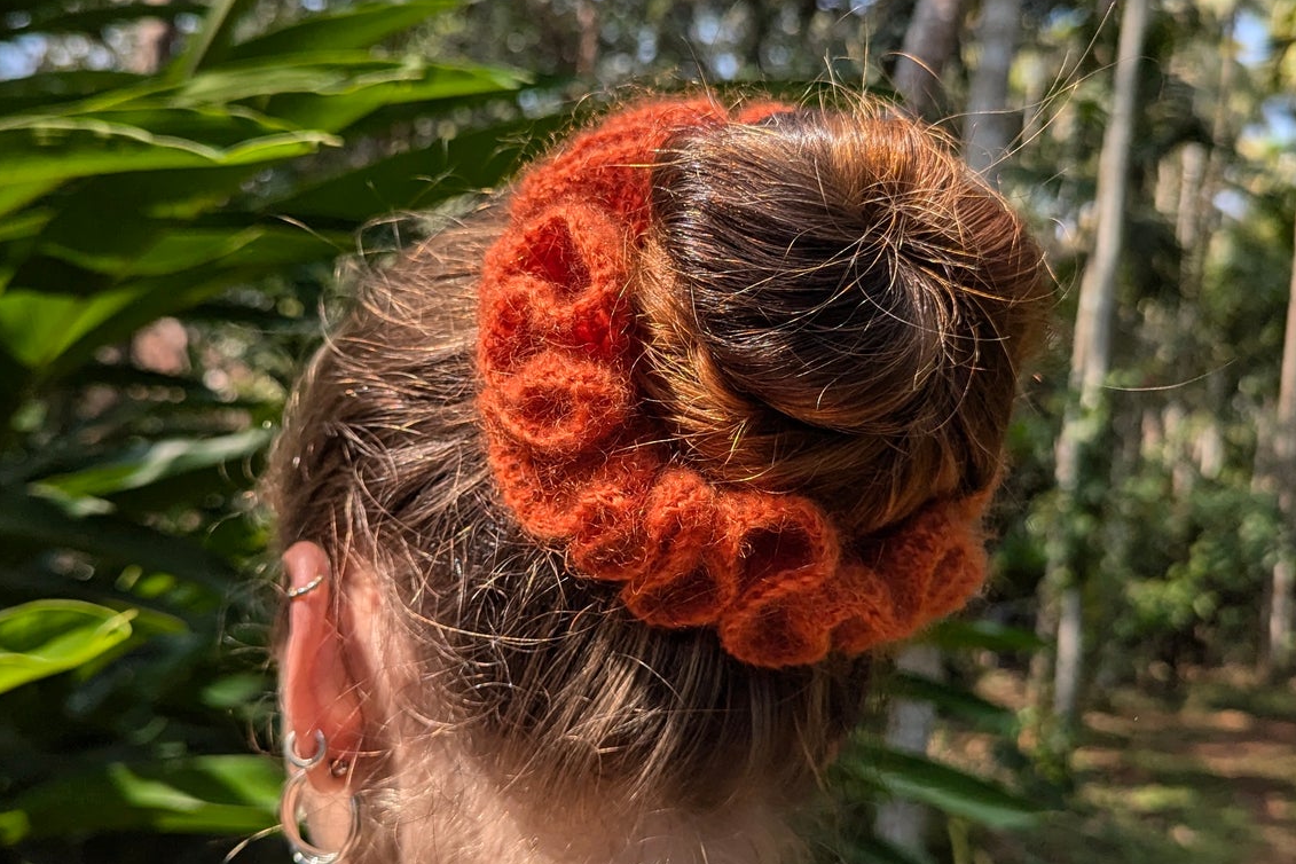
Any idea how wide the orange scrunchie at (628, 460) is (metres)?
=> 0.128
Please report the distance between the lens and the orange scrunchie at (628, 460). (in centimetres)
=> 42.8
